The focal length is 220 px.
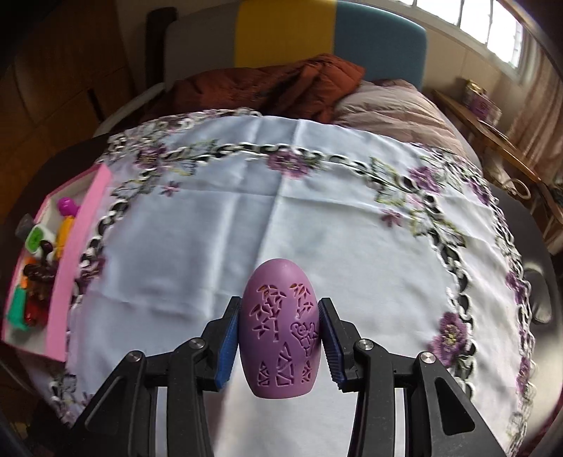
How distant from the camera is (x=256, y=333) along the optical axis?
0.311 ft

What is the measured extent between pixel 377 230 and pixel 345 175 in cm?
8.6

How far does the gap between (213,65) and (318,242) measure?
0.896 metres

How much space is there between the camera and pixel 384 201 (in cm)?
23.3

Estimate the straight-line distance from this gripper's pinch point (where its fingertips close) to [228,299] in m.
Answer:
0.059

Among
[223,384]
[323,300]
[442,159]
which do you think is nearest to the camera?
[223,384]

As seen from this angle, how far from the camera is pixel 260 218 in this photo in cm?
21.5

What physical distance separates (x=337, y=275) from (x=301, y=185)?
0.113 m

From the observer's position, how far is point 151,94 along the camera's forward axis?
648 mm

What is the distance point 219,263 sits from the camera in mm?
187

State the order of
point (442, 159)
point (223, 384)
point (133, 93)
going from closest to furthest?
point (223, 384) < point (442, 159) < point (133, 93)

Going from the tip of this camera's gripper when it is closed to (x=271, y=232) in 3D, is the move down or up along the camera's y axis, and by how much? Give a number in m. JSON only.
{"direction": "up", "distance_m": 0.049}

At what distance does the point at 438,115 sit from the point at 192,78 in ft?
2.651

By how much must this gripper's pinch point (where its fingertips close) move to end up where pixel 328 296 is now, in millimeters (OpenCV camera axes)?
(39, 6, 45)

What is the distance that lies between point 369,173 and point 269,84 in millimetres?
436

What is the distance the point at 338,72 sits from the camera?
43.6cm

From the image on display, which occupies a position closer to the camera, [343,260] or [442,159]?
[343,260]

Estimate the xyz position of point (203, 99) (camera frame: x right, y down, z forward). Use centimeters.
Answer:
(-21.5, -41.0, 47.3)

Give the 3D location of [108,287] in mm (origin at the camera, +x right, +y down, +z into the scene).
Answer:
(-172, 41, 163)

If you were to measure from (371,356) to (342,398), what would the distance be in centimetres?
9.3

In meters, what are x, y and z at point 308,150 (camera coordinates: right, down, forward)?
(0.039, -0.133, 0.279)

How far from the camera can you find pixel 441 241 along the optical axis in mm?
204

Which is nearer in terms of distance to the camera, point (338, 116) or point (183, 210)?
point (183, 210)

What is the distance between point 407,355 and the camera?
143 millimetres

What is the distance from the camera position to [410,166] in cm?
27.4

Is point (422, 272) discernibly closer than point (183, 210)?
Yes

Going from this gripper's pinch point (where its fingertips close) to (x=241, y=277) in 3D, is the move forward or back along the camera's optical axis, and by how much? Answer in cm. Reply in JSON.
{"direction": "forward", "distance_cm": 5.1}
